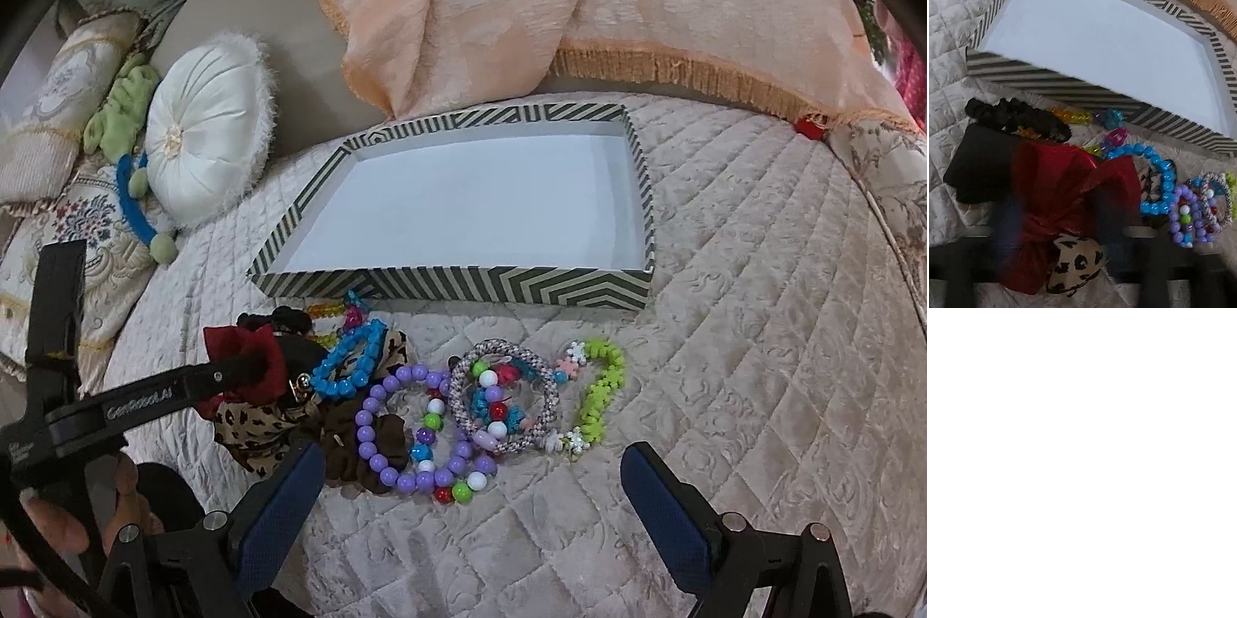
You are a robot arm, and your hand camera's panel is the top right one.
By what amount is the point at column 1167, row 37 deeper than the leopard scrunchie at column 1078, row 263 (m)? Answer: About 0.192 metres
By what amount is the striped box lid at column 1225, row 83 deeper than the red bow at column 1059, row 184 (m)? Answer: About 0.192 metres
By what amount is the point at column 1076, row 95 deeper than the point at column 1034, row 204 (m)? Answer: About 0.075 metres
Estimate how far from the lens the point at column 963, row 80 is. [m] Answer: About 0.168 metres
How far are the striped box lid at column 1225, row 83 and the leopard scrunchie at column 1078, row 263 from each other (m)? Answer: About 0.331 metres
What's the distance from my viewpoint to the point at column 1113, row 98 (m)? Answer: About 0.178 metres
